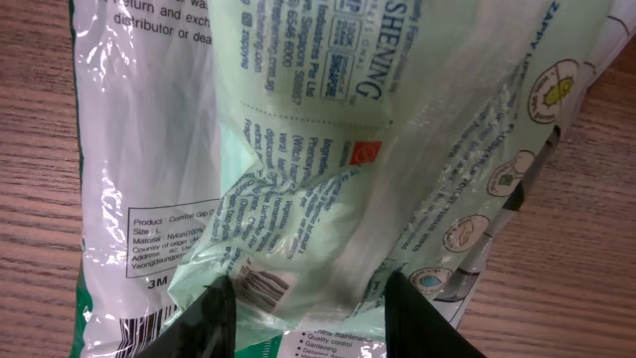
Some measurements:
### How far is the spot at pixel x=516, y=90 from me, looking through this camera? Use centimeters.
6.4 cm

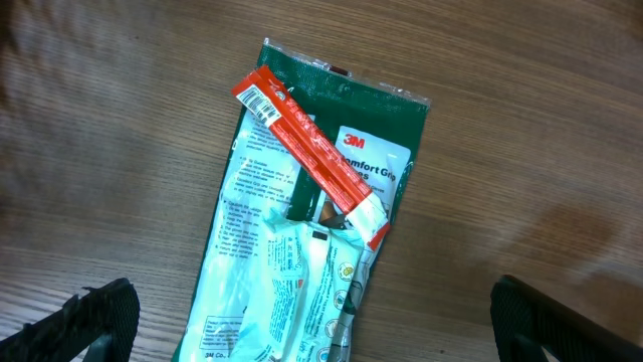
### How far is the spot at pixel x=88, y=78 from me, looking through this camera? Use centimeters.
23.8 cm

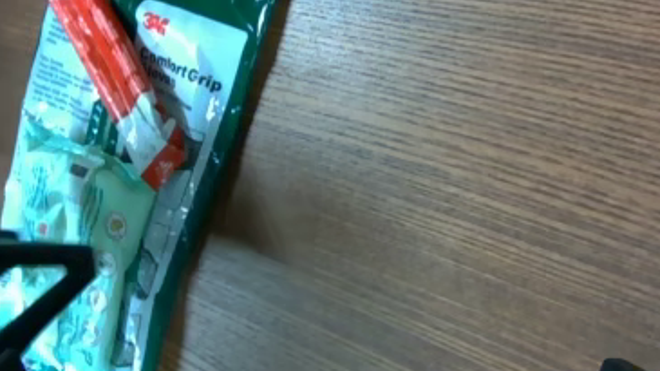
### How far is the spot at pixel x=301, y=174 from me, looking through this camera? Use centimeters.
25.2 cm

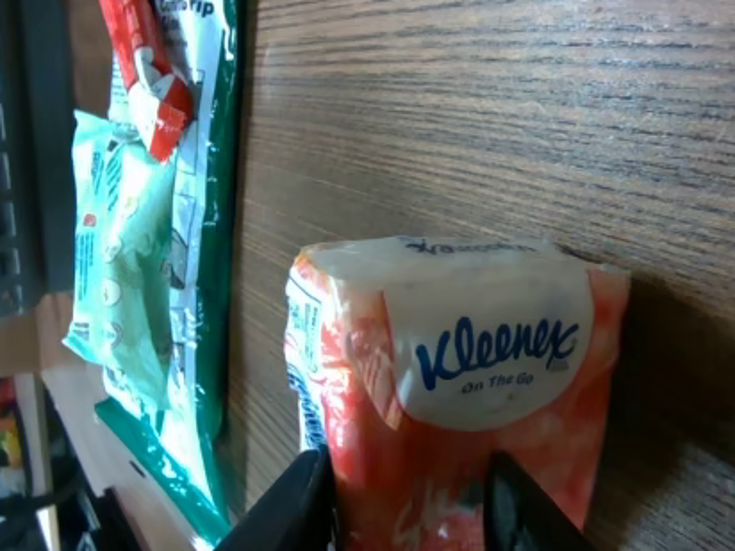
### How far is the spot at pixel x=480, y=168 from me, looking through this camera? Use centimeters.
12.7 cm

